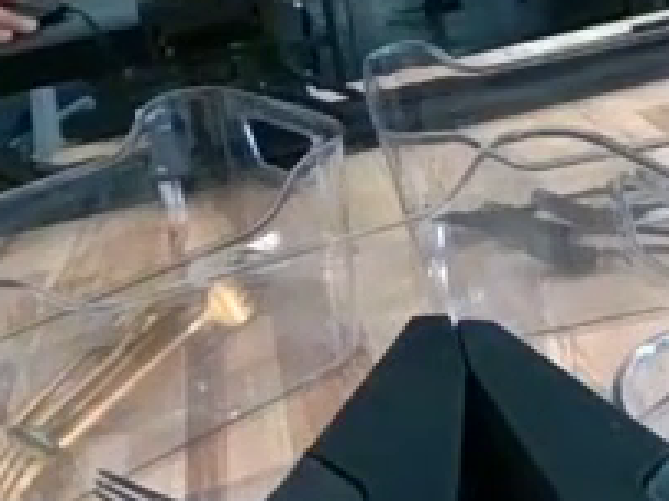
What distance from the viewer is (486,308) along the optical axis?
518mm

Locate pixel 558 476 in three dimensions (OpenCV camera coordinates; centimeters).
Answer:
(1.5, 1.5, 7.2)

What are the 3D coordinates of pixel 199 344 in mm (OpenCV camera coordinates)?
(-66, 45, 536)

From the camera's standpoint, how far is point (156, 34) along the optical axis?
71.4cm

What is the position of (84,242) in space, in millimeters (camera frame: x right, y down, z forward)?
(-163, -7, 705)

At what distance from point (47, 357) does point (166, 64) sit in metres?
0.271

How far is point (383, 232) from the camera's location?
619mm

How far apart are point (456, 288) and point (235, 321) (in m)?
0.114

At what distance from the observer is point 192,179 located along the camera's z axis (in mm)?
751

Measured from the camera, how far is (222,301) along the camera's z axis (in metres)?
0.574

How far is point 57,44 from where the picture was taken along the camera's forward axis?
3.658 feet

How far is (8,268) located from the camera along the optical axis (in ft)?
2.267

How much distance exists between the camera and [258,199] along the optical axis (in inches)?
28.30

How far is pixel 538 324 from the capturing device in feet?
1.609
